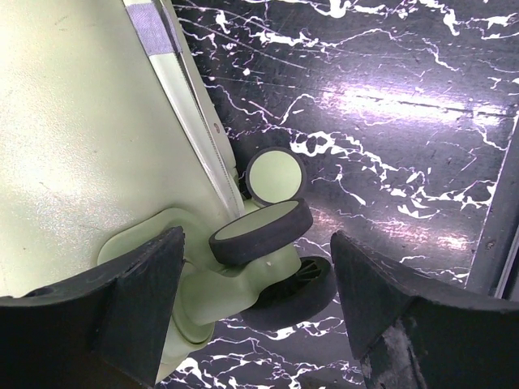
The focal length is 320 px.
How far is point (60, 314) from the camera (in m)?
0.06
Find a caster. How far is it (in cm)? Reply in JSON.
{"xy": [272, 165], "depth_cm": 29.1}
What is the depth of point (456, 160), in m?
0.30
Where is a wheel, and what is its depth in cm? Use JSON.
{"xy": [296, 299], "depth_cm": 15.3}
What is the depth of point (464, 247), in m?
0.32
